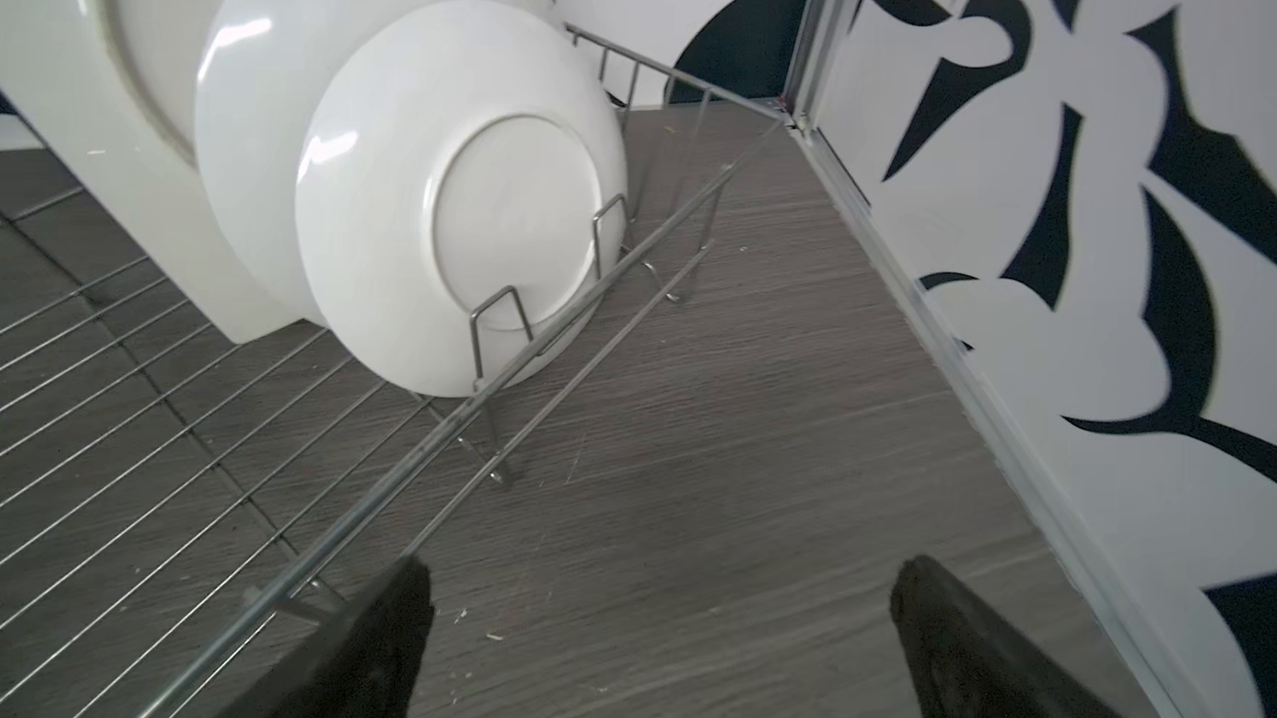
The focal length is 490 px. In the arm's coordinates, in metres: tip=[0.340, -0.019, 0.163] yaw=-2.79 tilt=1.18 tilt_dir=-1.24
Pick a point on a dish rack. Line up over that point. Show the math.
Dish rack: at (113, 357)
Spot straight below the gripper: (651, 677)
Gap right in the image ≈ -0.313 m
Gap up in the image ≈ 0.143 m
Image right, in the arm's axes = (cos(yaw), sin(yaw)) = (cos(-2.79), sin(-2.79)) = (-0.939, -0.344)
Image up, in the arm's axes = (-sin(yaw), cos(yaw)) = (0.344, -0.939)
Move = gap right × image right + gap up × image up = -0.313 × (-0.939, -0.344) + 0.143 × (0.344, -0.939) = (0.343, -0.027) m
Goal = tip + move = (0.340, -0.019) + (0.343, -0.027) = (0.683, -0.046) m
Distance to move = √(0.343² + (-0.027)²) = 0.344 m
Lined up already (within 0.02 m)? 0.344 ≥ 0.02, so no
